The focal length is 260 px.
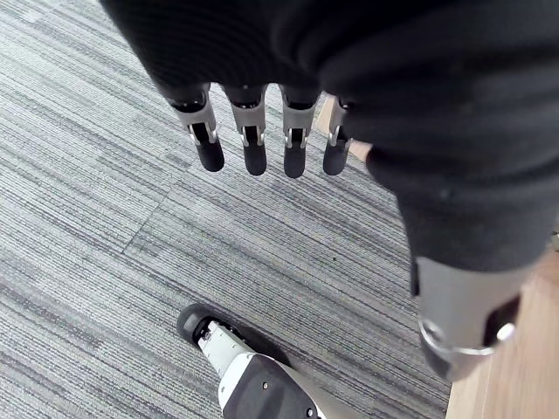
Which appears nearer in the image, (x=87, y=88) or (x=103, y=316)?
(x=103, y=316)

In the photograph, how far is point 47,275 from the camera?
1.323ft

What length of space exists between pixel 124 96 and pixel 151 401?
1.749 feet

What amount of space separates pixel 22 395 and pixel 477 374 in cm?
66.0

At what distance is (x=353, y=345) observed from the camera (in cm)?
44.1

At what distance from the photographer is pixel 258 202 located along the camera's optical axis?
497mm

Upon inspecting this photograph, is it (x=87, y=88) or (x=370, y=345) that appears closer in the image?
(x=370, y=345)

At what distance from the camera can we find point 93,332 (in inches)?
15.31

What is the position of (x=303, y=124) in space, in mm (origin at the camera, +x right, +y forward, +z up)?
(8, 139, 49)

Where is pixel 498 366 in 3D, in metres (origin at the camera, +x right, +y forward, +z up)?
(0.327, 0.411, -0.231)

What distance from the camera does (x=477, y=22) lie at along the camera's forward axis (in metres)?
0.031

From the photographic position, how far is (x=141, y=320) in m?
0.404

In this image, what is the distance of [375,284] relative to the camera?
0.482 metres

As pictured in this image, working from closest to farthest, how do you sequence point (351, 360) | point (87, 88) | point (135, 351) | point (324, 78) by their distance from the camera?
point (324, 78)
point (135, 351)
point (351, 360)
point (87, 88)

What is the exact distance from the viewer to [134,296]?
0.414 metres

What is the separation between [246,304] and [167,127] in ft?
1.204

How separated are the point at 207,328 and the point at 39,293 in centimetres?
26.1

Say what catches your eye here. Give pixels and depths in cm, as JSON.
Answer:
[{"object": "grey carpet", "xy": [104, 175], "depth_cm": 46.6}]
